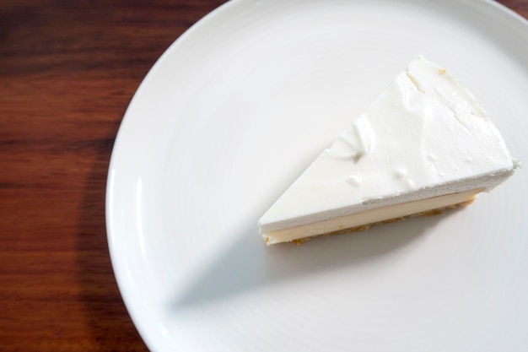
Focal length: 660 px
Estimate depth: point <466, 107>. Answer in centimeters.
Close to 27.4 cm.
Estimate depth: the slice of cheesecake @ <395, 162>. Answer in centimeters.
Close to 26.9 cm.
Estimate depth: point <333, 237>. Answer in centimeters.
Close to 28.9 cm.
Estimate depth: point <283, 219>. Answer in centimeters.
Close to 26.6 cm.
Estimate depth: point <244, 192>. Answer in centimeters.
Close to 29.1 cm.
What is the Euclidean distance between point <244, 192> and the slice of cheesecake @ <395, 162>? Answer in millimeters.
I'd say 67 mm.
